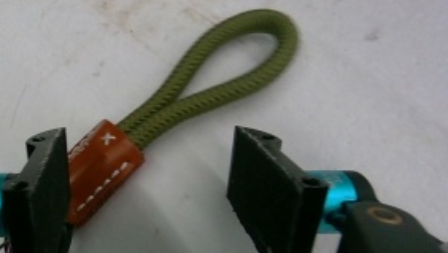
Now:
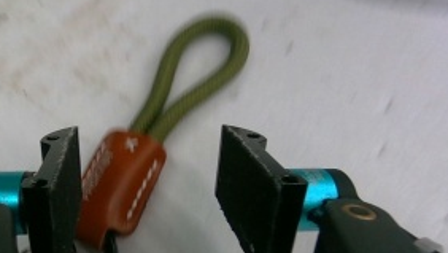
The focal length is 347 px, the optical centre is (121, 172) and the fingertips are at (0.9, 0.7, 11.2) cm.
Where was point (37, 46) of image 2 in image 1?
out of view
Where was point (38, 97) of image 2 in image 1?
[144, 36]
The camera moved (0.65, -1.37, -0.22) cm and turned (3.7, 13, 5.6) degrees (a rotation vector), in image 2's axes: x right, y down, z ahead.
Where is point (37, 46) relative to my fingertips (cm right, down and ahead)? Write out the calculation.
Match in image 1: out of view, so can't triangulate
Depth ~ 14.8 cm
Right of the camera = (x - centre x) * depth / focal length = (37 - 121) * 14.8 / 347 = -3.6 cm
Down from the camera = (y - centre y) * depth / focal length = (46 - 172) * 14.8 / 347 = -5.4 cm
From the fingertips = (right, down, depth) - fingertips = (-3.6, -5.4, 14.8) - (0.9, 0.7, 11.2) = (-4.5, -6.1, 3.6) cm
Would closing now pinch that exact spot? no
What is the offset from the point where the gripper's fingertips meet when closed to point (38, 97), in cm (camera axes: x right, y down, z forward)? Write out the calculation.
Match in image 1: (144, 36)
Lens distortion: small
Without the rotation = (144, 36) rotated by (-3.7, -13, -5.6) degrees = (53, 62)
Disparity in y = 62 - 97 = -35 px
Pixels from centre = 62 - 172 = -110 px
Depth = (focal length * move down - pixels from centre * move ahead) / disparity = (347 * (-1.37) - (-110) * (-0.22)) / (-35) = (-475.39 - 24.2) / (-35) = -499.59 / (-35) = 14.3 cm
Right of the camera = (x - centre x) * depth / focal length = (38 - 121) * 14.3 / 347 = -3.4 cm
Down from the camera = (y - centre y) * depth / focal length = (97 - 172) * 14.3 / 347 = -3.1 cm
From the fingertips = (right, down, depth) - fingertips = (-3.4, -3.1, 14.3) - (0.9, 0.7, 11.2) = (-4.3, -3.8, 3.1) cm
Would closing now pinch that exact spot? no
